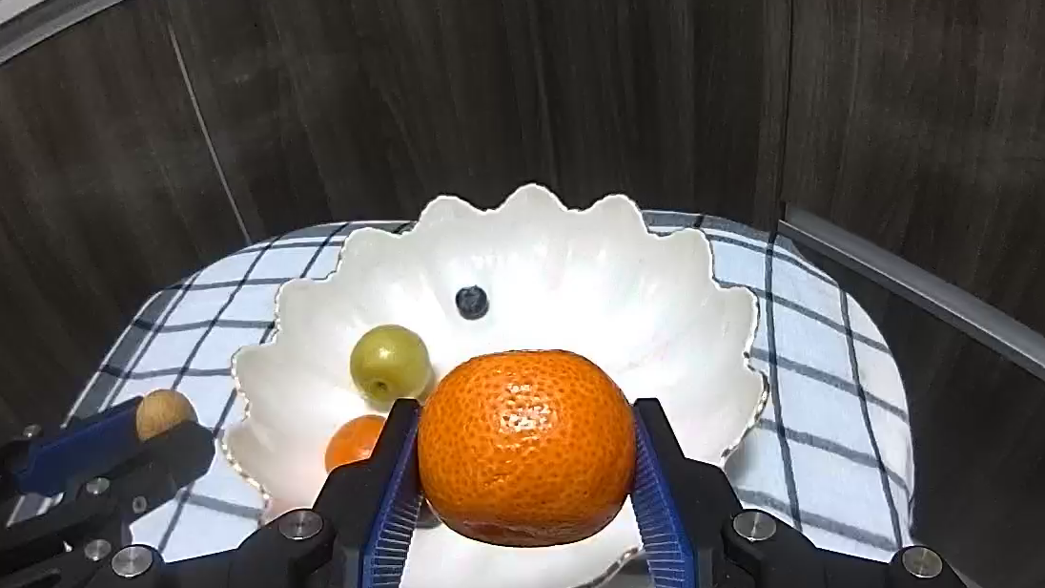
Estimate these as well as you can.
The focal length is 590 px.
**Would choosing the tangerine @ (x=355, y=439) be an error if the request was for whichever of the tangerine @ (x=355, y=439) and the large orange mandarin @ (x=524, y=439) is further left in the image?**
No

**To bring the tangerine @ (x=355, y=439) horizontally closer to the large orange mandarin @ (x=524, y=439), is moving it leftward in the image the wrong way?**
Yes

**If the gripper always grabs whichever remaining object is closest to the camera, would it grab the large orange mandarin @ (x=524, y=439) earlier than the green fruit @ (x=392, y=366)?**
Yes

**By the rule that equal-sized things look smaller with distance, which of two equal-sized objects at these positions would seem largest, the green fruit @ (x=392, y=366) or the large orange mandarin @ (x=524, y=439)?**
The large orange mandarin

